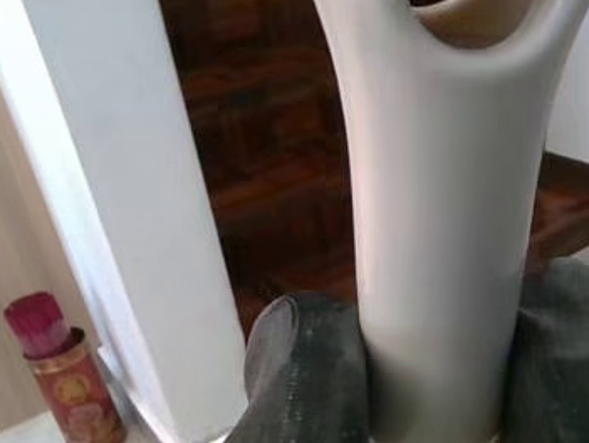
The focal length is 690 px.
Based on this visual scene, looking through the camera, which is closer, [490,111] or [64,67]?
[490,111]

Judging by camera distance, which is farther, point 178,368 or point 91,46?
point 178,368

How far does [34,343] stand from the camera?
117.1cm

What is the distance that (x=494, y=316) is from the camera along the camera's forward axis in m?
0.079

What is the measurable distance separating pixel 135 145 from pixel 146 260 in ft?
0.507

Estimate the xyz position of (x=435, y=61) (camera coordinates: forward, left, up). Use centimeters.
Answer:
(6.3, -1.3, 1.5)

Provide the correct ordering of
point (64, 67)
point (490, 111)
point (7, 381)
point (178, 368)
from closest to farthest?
1. point (490, 111)
2. point (64, 67)
3. point (178, 368)
4. point (7, 381)

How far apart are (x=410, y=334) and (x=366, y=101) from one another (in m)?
0.027

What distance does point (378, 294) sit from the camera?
3.14 inches

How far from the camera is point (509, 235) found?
7.5cm

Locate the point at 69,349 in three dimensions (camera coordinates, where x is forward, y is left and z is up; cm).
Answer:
(118.3, 37.1, -21.6)

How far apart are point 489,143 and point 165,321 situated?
0.950 meters

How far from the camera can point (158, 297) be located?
96.8 cm

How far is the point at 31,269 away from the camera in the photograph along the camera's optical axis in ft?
4.367

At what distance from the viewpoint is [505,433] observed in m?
0.086

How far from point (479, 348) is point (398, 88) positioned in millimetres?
33

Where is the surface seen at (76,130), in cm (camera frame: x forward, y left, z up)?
(86.7, 25.5, 10.6)

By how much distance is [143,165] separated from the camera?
906mm

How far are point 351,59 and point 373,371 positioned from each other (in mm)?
38

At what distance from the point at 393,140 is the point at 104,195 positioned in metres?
0.866

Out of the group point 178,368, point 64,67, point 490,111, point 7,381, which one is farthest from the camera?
point 7,381

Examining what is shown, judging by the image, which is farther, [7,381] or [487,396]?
[7,381]

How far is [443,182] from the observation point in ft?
0.225
